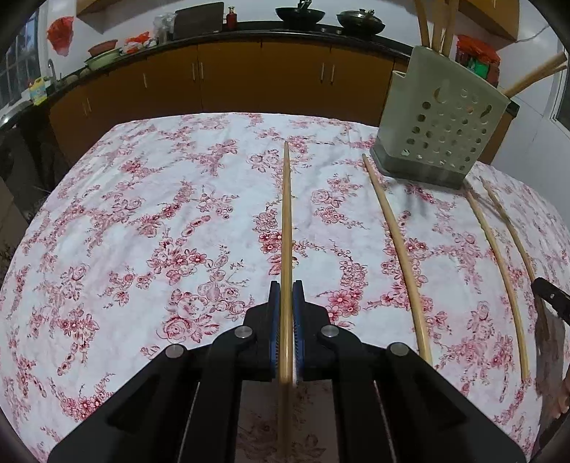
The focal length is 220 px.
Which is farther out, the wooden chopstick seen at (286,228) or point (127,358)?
the wooden chopstick seen at (286,228)
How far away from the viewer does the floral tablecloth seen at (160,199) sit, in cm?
17.8cm
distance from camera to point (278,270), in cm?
14.3cm
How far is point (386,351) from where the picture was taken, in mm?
62mm
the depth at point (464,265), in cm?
15.1cm
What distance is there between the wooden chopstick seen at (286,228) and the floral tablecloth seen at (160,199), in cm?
11.7cm
